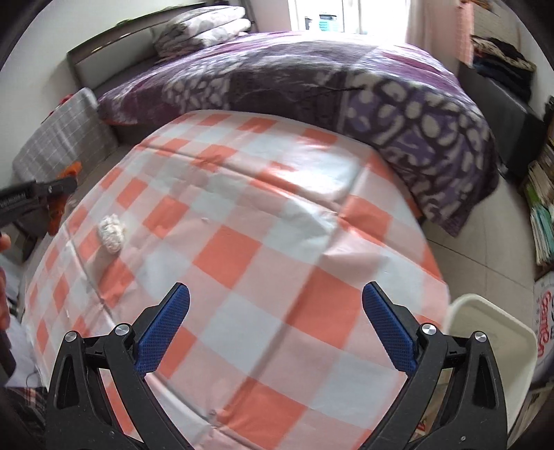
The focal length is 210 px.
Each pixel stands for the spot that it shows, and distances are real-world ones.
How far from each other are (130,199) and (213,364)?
28.0 centimetres

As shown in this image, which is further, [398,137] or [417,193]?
[417,193]

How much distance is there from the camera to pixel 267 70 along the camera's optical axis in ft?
1.14

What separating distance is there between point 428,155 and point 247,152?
0.29m

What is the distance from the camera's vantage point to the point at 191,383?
5.52 inches

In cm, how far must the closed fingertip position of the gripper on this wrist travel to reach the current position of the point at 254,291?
6.5

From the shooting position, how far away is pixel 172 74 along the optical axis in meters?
0.52

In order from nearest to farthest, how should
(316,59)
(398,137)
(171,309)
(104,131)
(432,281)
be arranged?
(171,309) → (432,281) → (398,137) → (316,59) → (104,131)

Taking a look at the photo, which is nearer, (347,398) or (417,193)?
(347,398)

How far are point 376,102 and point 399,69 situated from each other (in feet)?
0.52

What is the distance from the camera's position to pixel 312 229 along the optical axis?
8.21 inches

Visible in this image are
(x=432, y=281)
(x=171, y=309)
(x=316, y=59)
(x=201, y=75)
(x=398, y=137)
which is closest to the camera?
(x=171, y=309)

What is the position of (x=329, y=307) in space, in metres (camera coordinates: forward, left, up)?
(0.169, -0.045, -0.070)

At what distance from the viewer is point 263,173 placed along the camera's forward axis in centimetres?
26.2

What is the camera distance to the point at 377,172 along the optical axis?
26.8cm

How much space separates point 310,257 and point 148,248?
19.3 centimetres

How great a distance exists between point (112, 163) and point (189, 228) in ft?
3.84

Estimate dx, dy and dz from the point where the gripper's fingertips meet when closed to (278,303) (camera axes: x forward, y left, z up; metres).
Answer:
(0.047, 0.000, -0.030)

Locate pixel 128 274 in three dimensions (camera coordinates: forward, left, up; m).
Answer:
(0.211, 0.181, -0.059)

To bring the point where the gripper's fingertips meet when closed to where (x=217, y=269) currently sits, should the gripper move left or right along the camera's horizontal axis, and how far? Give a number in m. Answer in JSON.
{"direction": "left", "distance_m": 0.060}

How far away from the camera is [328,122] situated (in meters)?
0.34

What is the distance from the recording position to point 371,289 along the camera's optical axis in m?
0.10

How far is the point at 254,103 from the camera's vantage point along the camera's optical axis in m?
0.39

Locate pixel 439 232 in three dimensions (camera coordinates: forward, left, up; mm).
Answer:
(471, -456, -16)

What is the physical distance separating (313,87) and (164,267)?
0.37 meters

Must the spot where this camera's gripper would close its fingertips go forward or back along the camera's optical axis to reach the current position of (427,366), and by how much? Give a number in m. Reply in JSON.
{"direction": "back", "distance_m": 0.086}
